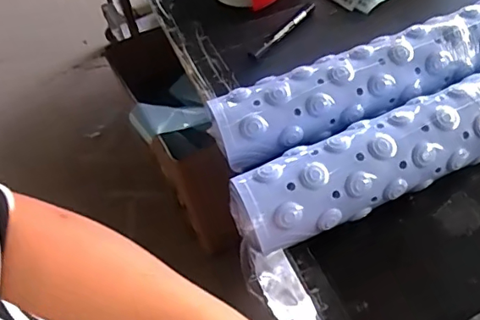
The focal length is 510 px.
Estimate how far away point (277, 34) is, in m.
0.722
